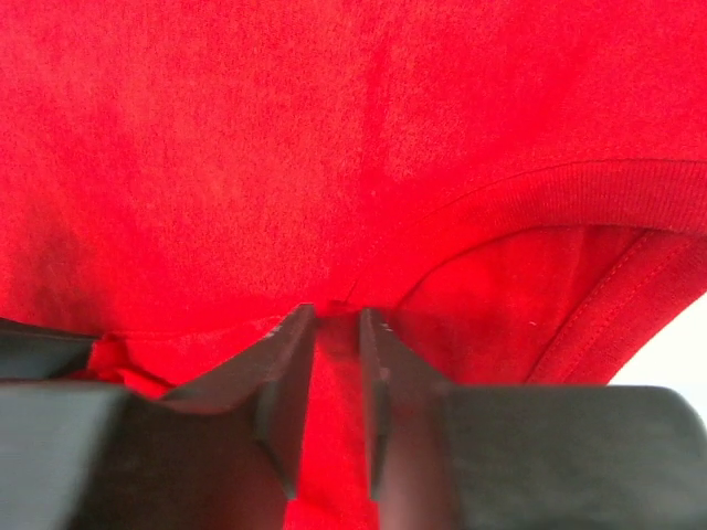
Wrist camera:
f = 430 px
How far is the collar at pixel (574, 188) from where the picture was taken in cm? 10.9 centimeters.
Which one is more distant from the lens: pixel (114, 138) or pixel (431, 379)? Pixel (114, 138).
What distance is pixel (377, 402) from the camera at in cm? 7.4 centimeters.
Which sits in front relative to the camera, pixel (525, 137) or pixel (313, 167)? Pixel (525, 137).
